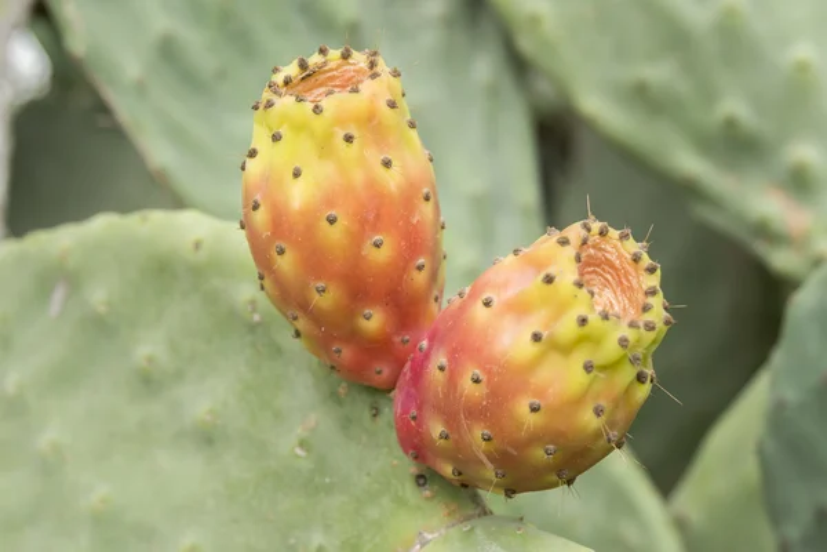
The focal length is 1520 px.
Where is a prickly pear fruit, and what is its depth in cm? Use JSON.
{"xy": [343, 211], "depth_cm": 30.7}
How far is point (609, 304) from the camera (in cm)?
28.7
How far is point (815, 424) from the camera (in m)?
0.409
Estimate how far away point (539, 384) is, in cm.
28.8
